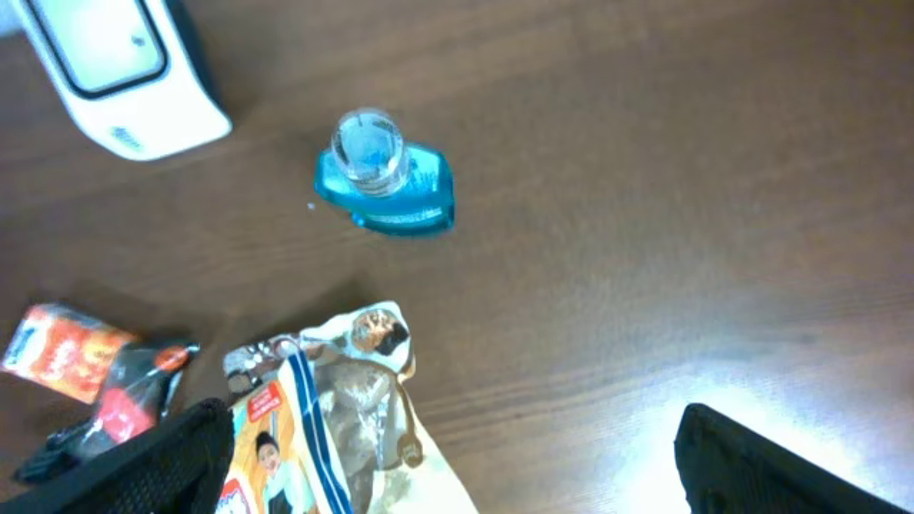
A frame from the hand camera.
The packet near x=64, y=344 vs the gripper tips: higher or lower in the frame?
higher
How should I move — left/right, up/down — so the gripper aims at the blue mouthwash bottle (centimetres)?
left: 3.2 centimeters / up: 1.8 centimeters
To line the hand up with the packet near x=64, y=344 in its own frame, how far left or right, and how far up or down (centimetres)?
left: 28.7 centimeters / down: 12.8 centimeters
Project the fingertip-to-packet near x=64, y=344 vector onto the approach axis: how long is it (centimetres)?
20.6 centimeters
